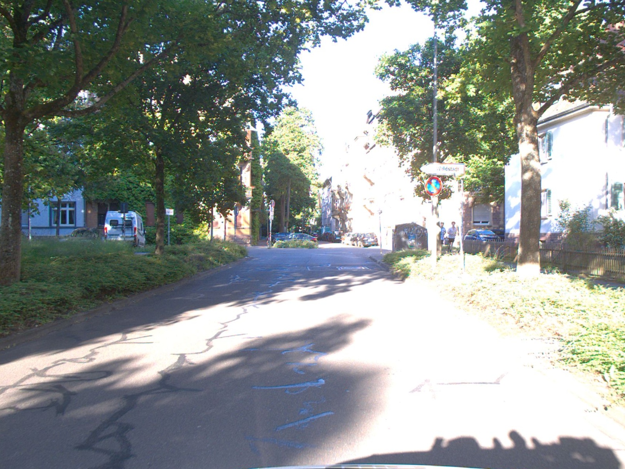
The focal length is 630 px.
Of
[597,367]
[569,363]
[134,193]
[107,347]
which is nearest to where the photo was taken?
[597,367]

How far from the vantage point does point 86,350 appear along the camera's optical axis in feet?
29.3

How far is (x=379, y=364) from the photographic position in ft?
24.6

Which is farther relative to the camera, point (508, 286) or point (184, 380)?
point (508, 286)

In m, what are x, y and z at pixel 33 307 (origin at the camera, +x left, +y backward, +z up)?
(4.43, -10.22, -1.10)

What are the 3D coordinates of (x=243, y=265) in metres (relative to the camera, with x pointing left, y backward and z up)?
(3.19, -29.26, -1.38)

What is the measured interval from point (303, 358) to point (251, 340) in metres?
1.47

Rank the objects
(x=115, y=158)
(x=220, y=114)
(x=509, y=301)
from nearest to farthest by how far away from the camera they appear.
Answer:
(x=509, y=301), (x=220, y=114), (x=115, y=158)

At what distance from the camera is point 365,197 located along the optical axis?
76.5m

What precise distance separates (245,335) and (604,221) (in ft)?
74.8

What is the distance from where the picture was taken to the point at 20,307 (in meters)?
9.83

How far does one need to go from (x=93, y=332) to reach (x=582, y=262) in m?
14.8

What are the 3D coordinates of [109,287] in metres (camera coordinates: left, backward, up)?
(4.37, -13.85, -1.10)

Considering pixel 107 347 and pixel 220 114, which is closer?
pixel 107 347

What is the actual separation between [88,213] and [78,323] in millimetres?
47447

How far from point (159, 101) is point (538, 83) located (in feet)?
42.1

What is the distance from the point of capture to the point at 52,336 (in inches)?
400

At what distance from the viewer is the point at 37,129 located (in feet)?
44.4

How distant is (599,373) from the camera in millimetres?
6391

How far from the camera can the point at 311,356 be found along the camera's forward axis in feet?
26.3

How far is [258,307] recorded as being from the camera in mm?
13398

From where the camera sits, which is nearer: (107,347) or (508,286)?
(107,347)

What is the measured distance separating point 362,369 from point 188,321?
5.03m
